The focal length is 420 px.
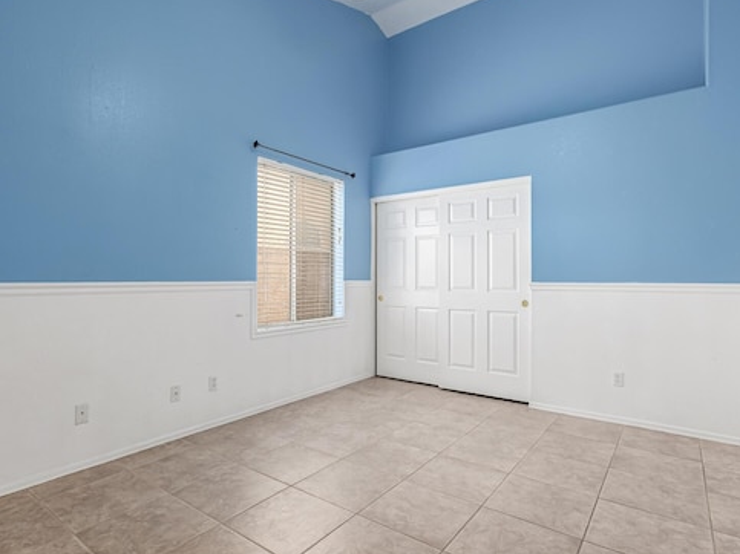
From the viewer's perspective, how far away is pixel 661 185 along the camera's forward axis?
337 cm

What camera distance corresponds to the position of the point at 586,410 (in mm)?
3660

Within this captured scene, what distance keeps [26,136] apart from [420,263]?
11.6 feet

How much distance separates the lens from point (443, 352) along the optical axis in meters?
4.53

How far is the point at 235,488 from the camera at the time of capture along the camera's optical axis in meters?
2.32

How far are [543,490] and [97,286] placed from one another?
296cm

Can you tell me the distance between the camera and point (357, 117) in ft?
15.7

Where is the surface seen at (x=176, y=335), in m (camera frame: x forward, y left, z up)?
(3.08, 1.45, -0.44)

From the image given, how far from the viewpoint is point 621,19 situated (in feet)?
12.7

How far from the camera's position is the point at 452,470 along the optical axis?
259 cm

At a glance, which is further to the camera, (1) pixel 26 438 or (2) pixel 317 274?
(2) pixel 317 274

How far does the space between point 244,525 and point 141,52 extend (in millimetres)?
3070

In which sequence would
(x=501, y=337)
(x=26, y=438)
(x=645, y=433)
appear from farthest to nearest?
1. (x=501, y=337)
2. (x=645, y=433)
3. (x=26, y=438)

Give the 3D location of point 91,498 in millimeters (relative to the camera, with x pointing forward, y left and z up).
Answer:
(2199, 1513, -1200)

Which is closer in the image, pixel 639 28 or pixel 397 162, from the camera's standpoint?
pixel 639 28

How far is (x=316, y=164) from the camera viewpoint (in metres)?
4.23

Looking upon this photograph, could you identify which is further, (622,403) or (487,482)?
(622,403)

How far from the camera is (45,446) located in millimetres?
2394

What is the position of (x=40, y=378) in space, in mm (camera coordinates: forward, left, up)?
(2393, 1941, -601)

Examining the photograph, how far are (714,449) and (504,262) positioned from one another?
2087 mm

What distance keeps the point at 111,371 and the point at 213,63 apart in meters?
2.46

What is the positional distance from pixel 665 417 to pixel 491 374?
55.7 inches

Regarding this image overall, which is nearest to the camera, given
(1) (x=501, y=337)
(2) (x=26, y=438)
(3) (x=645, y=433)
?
(2) (x=26, y=438)
